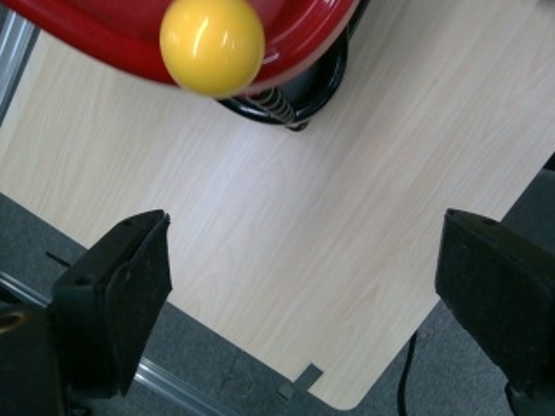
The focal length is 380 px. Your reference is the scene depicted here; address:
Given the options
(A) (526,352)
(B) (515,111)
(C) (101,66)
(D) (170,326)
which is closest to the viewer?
(A) (526,352)

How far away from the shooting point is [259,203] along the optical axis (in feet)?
1.53

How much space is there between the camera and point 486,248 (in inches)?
3.19

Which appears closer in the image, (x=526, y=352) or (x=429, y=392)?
(x=526, y=352)

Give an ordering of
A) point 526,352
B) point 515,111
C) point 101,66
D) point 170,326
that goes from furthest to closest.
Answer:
point 170,326, point 101,66, point 515,111, point 526,352

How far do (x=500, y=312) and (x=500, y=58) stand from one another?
428mm

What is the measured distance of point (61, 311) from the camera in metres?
0.06

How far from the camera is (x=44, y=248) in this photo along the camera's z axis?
3.939ft

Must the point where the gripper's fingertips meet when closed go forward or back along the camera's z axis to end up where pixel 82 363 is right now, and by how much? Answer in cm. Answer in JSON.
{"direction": "back", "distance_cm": 4.7}

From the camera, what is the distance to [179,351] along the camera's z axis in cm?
116.8

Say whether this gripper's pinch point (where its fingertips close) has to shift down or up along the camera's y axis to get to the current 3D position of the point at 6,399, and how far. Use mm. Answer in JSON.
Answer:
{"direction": "down", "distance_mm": 17}

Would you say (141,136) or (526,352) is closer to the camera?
(526,352)

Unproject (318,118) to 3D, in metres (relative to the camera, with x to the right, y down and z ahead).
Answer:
(0.048, -0.105, 0.443)

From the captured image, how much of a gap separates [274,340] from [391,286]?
16.6cm

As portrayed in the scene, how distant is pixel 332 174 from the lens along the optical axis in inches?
17.82

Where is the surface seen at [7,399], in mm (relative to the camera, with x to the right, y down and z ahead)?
(-35, 25, 47)

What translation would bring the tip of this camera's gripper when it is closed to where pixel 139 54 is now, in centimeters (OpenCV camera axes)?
(-5.2, -5.9, 1.0)

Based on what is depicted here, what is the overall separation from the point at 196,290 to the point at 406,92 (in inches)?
13.96

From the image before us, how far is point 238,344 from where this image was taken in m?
0.50

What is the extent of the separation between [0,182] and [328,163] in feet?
1.45

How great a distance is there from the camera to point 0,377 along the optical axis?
51 millimetres

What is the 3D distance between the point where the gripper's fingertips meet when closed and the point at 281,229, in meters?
0.36

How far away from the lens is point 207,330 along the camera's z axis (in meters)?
1.15

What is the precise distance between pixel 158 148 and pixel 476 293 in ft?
1.44

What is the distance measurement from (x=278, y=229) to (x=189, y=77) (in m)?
0.37

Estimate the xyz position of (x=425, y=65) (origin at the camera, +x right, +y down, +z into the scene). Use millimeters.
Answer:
(164, -159, 420)
